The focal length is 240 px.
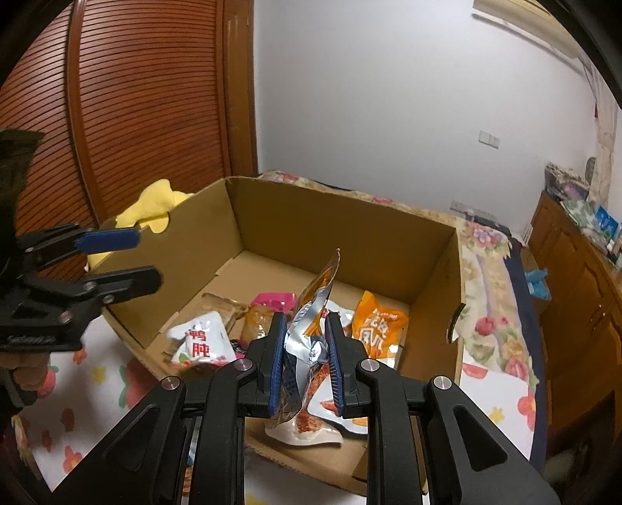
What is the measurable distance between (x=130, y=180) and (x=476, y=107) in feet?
6.747

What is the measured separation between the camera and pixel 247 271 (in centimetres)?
34.7

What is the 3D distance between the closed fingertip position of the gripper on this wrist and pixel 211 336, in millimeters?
136

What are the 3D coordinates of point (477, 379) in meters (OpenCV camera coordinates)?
(0.203, 0.143, 0.197)

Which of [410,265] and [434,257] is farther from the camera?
[410,265]

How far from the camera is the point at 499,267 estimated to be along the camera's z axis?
0.770 metres

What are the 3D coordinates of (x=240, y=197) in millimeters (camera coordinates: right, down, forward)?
(-92, -85, 326)

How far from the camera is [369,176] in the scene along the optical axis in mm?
1851

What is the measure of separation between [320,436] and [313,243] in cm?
22.6

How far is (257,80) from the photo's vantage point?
5.558 ft

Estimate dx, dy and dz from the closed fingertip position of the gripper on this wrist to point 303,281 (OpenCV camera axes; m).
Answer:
(-0.002, -0.003, 0.201)

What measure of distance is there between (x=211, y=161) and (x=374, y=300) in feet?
3.446

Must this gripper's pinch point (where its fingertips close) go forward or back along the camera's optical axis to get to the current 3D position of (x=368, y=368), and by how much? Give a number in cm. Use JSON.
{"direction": "back", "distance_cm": 5.7}

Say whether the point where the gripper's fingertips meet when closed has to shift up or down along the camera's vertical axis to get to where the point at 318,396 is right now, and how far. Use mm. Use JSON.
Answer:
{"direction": "down", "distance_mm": 82}

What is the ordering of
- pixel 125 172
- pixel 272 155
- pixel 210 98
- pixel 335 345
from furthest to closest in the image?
pixel 272 155 > pixel 210 98 > pixel 125 172 > pixel 335 345

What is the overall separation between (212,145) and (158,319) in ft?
3.281

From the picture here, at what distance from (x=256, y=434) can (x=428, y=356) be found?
0.534 ft

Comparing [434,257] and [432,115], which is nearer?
[434,257]

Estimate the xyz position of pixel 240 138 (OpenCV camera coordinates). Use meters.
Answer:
(-0.551, -1.016, 1.828)

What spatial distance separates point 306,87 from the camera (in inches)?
62.57

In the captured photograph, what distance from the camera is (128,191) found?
0.684 metres

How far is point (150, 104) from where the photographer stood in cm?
61.8

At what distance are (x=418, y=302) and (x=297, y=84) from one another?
2006mm

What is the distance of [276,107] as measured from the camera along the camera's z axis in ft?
5.917

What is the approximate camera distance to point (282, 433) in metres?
0.159

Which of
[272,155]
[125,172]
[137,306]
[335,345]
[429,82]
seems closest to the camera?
[335,345]

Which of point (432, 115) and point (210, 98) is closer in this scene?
point (210, 98)
